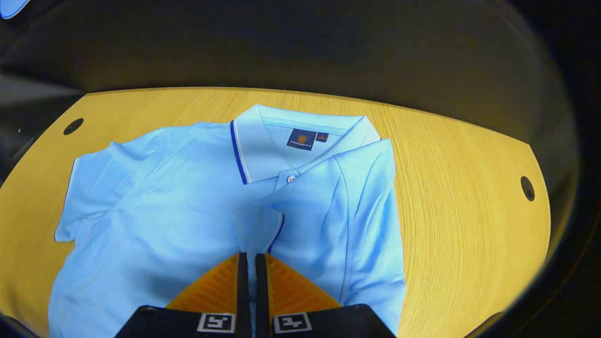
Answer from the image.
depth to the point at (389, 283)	13.8 cm
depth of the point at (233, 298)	8.3 cm
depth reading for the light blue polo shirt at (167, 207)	17.0 cm
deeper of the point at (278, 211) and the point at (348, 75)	the point at (348, 75)
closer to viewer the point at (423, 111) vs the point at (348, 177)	the point at (348, 177)
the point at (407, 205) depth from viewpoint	18.9 cm
